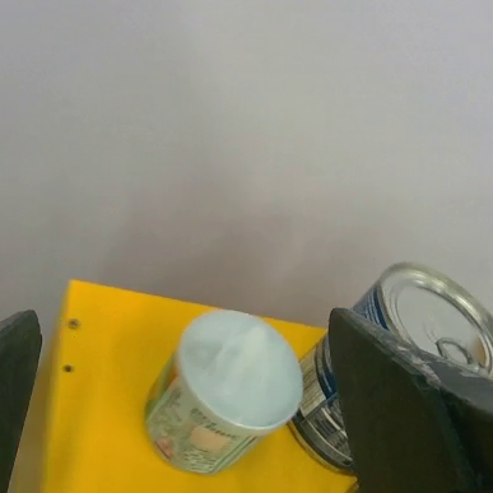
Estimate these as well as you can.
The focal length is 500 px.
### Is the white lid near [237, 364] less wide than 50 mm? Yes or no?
No

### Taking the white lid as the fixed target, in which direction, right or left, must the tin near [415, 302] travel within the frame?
Left

